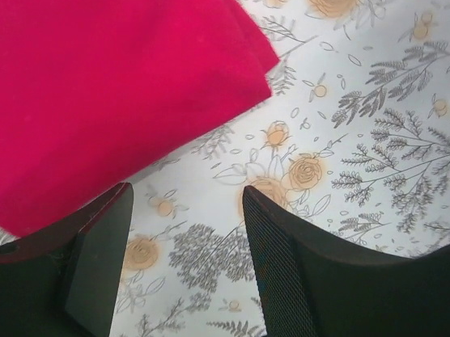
### What is the depth gap between the gripper fingertips and the red cloth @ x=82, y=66, along the approach direction only?
1. 49 mm
2. 15 mm
3. 90 mm
4. 27 mm
3.

### Left or right of the claw is the red cloth?
1. right
2. left
2.

